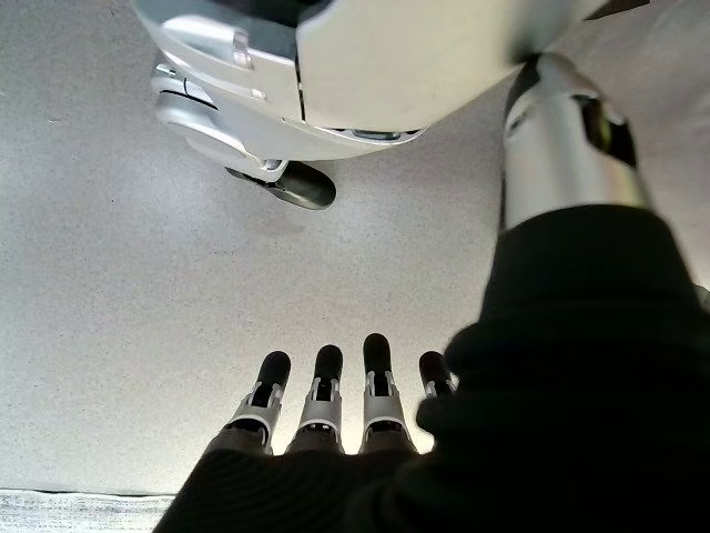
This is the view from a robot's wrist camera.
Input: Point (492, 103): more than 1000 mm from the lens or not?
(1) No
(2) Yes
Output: 1
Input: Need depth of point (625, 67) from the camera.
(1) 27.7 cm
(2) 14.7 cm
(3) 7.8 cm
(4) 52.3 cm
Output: 4
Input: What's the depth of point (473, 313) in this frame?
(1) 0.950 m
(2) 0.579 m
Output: 2
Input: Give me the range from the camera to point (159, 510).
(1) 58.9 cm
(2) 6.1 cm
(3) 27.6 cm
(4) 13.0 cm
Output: 1
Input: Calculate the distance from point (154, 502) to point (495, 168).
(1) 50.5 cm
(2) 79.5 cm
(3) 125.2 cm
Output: 2
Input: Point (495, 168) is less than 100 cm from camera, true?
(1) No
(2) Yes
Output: 2
